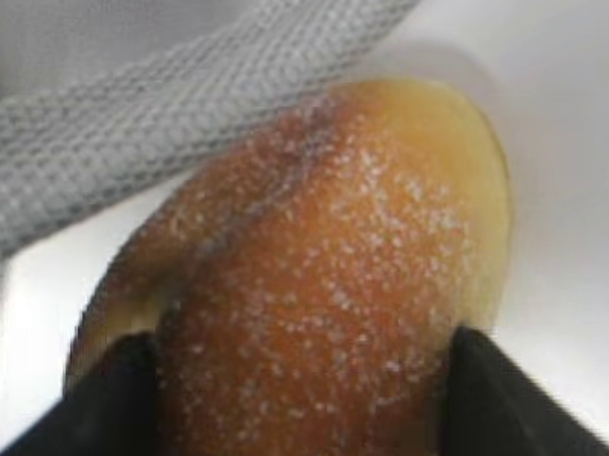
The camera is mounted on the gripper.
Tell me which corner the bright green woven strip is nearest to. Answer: Upper left, but it's grey, not green.
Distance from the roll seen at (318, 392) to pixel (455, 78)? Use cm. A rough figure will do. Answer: 7 cm
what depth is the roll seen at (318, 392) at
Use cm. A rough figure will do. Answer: 10 cm
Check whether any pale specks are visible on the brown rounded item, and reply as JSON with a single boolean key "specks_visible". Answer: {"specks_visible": true}
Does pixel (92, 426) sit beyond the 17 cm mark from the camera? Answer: no
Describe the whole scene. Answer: A close-up, blurry view shows a rounded golden-brown item, resembling a bread roll, dotted with pale specks on a whitish surface. A grey woven strip runs diagonally across the upper left, and dark gripper fingers show at the bottom on either side of the item.
